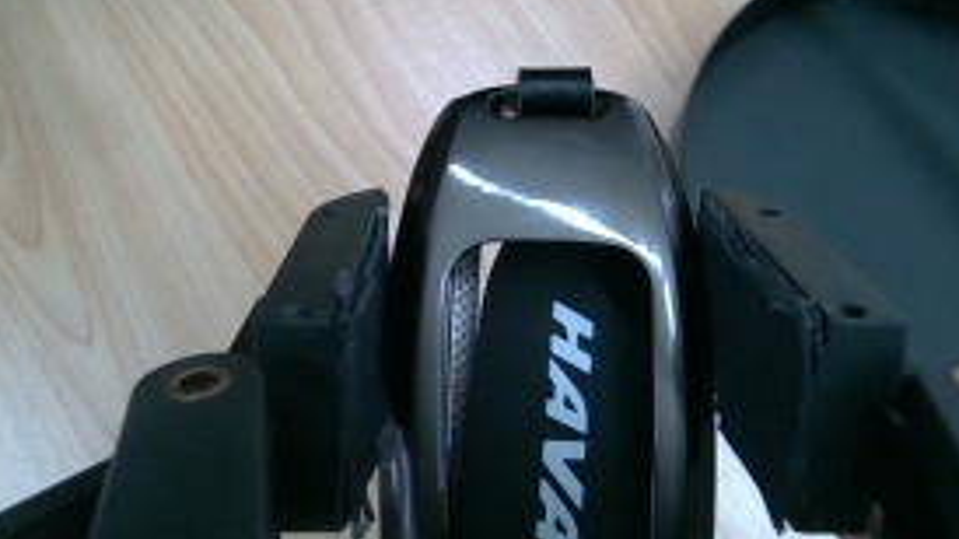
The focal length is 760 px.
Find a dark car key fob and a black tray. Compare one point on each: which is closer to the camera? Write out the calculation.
Dark car key fob: pixel (547, 467), depth ≈ 7.9 cm
Black tray: pixel (936, 103), depth ≈ 25.3 cm
Compare the depths: 7.9 < 25.3
Closer to the camera: dark car key fob
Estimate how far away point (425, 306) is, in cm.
8.0
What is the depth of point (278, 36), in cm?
27.2
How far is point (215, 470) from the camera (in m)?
0.055
